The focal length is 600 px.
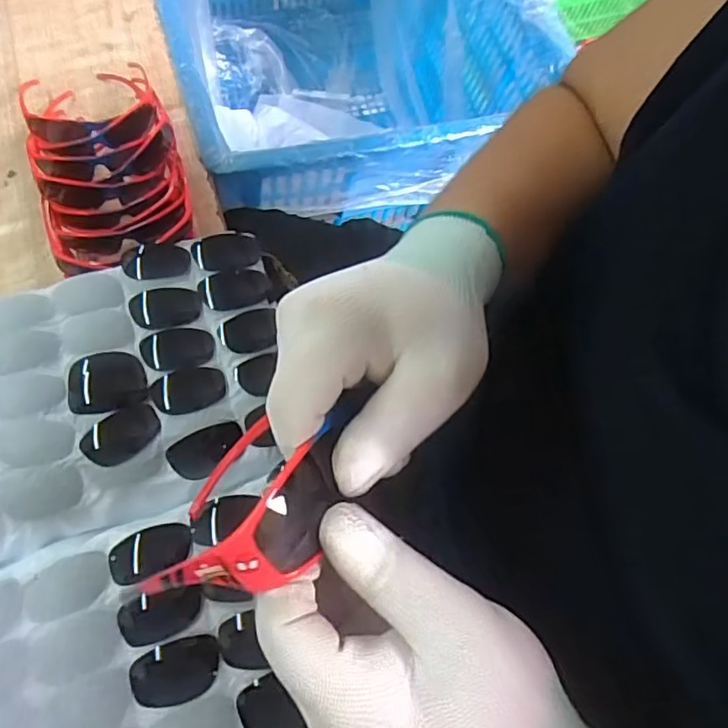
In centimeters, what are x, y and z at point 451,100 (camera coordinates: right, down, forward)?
(14.9, -46.1, 101.2)

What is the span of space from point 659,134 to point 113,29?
64.4 cm

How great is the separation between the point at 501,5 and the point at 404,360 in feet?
2.43

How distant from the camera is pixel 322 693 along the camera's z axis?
0.21m

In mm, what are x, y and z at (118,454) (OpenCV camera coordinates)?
(-187, 67, 442)

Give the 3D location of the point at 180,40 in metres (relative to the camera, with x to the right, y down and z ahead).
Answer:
(-0.223, -0.395, 0.660)

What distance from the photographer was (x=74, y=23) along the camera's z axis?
0.64 metres

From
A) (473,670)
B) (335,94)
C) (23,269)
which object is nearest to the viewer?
(473,670)

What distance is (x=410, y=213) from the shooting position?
2.809 ft

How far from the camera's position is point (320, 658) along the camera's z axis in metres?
0.22

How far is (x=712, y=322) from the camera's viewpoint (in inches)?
10.97

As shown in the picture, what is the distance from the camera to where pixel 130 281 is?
455mm

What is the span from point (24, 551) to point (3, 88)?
517 millimetres

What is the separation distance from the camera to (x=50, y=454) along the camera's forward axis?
0.40m

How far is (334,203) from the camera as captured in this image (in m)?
0.73

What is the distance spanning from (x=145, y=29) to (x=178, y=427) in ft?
1.74

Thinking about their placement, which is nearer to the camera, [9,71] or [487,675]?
[487,675]

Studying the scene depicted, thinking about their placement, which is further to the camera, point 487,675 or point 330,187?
point 330,187

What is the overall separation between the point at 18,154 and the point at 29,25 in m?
0.20

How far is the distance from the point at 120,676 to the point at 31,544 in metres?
0.11

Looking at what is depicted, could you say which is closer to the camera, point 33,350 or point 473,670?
point 473,670

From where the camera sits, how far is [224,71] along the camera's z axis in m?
1.07

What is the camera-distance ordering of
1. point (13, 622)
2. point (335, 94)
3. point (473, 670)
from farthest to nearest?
point (335, 94) → point (13, 622) → point (473, 670)
